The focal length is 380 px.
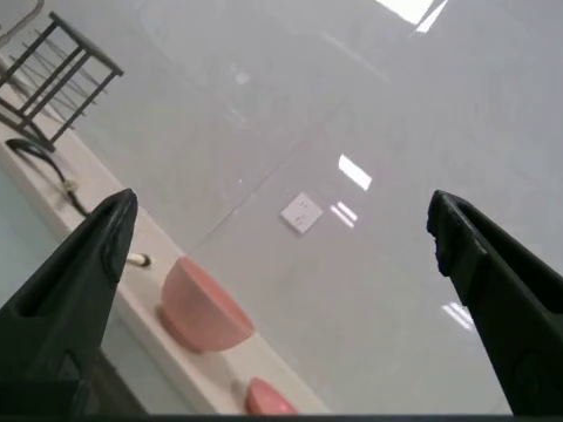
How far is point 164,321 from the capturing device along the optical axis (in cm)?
48.0

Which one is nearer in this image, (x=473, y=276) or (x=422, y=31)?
(x=473, y=276)

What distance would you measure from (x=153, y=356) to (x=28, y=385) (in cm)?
41.1

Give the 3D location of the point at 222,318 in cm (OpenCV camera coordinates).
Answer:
(-7.3, 13.0, 45.8)

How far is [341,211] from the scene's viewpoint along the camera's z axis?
1045mm

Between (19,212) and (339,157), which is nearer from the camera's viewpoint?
(19,212)

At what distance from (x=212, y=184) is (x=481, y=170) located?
0.730 m

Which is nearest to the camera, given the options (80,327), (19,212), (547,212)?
(80,327)

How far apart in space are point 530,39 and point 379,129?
1.595 feet

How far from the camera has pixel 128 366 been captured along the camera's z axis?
432 millimetres

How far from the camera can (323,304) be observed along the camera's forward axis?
3.234ft

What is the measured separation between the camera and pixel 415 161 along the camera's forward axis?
1.052 m

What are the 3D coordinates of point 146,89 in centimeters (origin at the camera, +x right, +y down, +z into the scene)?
(-45.6, -40.6, 125.2)

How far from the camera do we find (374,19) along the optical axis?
46.67 inches

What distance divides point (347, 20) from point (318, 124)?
36.5 cm

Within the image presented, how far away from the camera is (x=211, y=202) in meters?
1.108

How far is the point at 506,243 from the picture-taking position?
0.097 meters

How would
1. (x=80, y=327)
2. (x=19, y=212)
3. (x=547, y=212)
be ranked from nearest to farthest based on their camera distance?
(x=80, y=327) → (x=19, y=212) → (x=547, y=212)

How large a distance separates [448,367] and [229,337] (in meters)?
0.662

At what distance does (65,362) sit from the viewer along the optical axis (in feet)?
0.235

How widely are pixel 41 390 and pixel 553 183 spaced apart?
118.0 cm

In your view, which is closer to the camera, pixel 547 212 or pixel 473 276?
pixel 473 276

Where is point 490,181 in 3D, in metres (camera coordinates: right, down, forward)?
(0.536, -0.077, 1.015)
